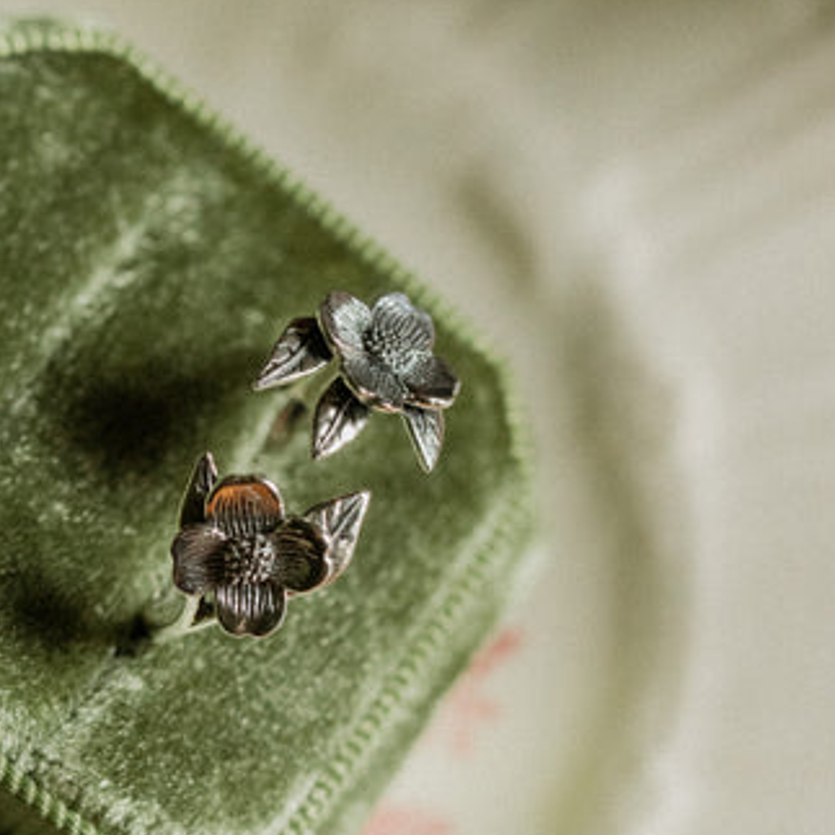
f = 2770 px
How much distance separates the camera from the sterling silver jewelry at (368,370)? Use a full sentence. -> In camera coordinates, the sterling silver jewelry at (368,370) has a depth of 182 millimeters.
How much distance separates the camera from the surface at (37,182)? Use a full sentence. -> In camera coordinates, the surface at (37,182) has a depth of 198 millimeters.
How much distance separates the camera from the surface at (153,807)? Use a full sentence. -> In camera coordinates, the surface at (153,807) has a depth of 187 millimeters.
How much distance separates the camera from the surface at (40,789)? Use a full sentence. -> In camera coordinates, the surface at (40,789) has a depth of 184 millimeters.
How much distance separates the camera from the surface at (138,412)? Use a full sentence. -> In camera coordinates, the surface at (138,412) has a depth of 194 millimeters.
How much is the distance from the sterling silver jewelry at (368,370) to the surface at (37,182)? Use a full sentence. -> Taking depth into account, the sterling silver jewelry at (368,370) and the surface at (37,182) are 32 millimeters apart.
